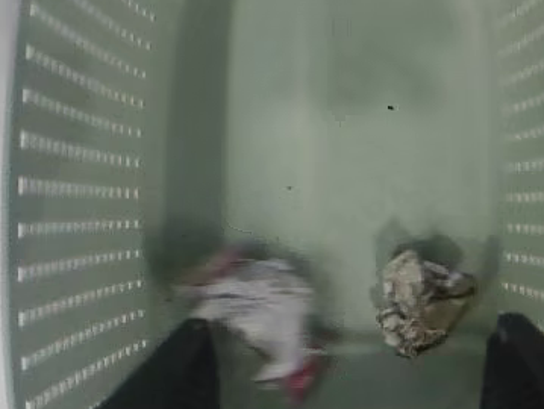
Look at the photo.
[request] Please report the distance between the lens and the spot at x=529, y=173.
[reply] About 0.248 metres.
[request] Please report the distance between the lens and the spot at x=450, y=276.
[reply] About 0.267 metres.
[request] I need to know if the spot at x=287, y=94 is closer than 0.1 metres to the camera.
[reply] No.
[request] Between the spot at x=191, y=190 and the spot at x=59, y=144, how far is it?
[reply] About 0.069 metres.
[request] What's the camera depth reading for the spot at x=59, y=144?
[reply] About 0.219 metres.
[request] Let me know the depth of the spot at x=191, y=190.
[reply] About 0.279 metres.
